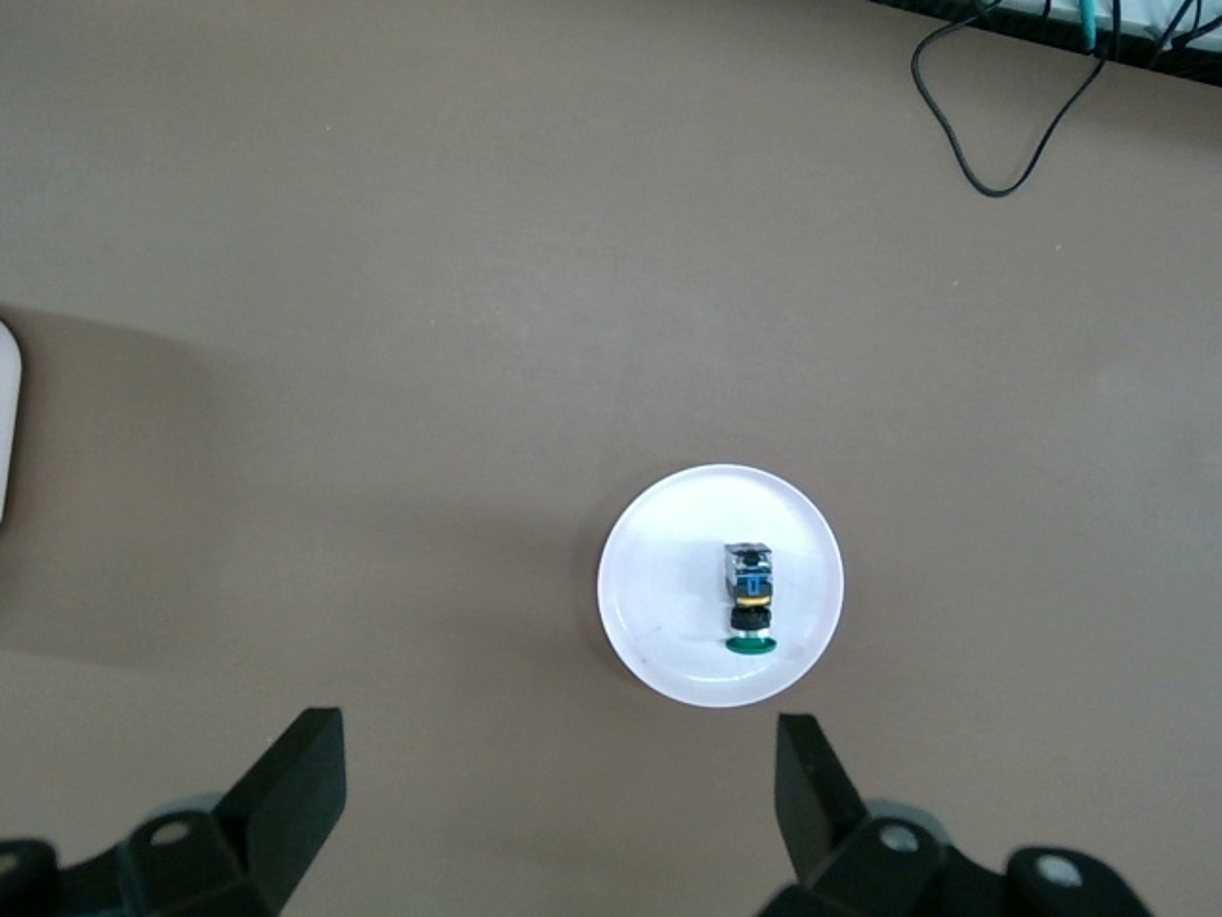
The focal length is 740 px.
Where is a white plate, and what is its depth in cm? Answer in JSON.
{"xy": [663, 602], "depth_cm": 56.6}
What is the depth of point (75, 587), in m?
0.564
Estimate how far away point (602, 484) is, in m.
0.566
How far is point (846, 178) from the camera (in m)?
0.553
